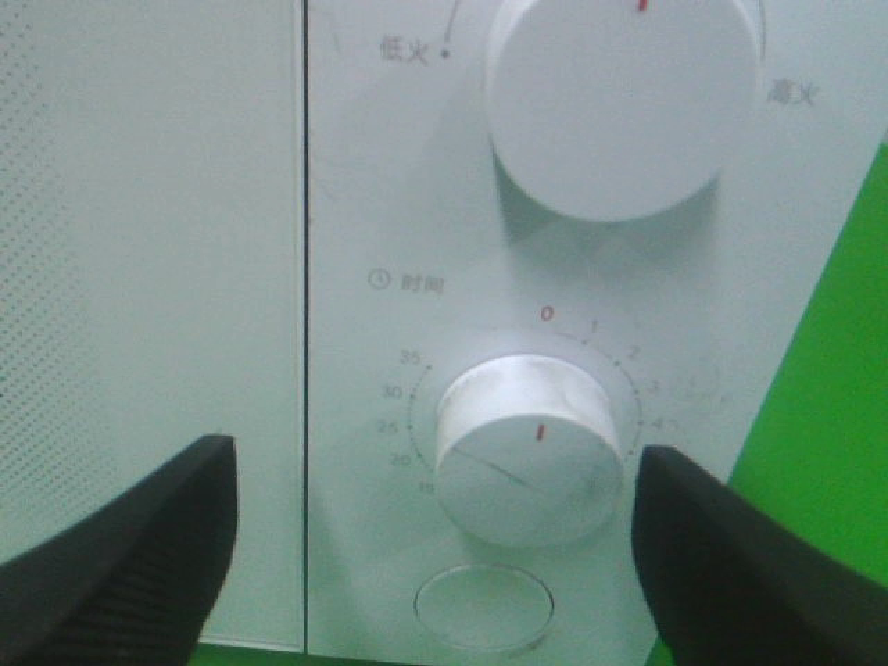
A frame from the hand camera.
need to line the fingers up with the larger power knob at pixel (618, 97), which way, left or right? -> right
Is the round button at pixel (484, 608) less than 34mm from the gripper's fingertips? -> no
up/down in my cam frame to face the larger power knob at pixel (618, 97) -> up
